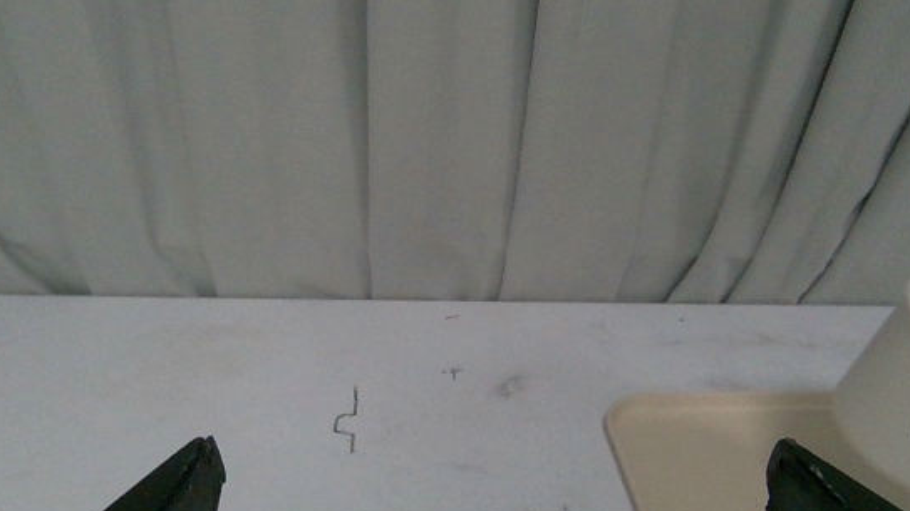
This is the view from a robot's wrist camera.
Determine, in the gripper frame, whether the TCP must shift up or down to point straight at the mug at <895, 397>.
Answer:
down
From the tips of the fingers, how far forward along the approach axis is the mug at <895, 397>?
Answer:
20.8 cm
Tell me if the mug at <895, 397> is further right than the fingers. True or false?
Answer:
true
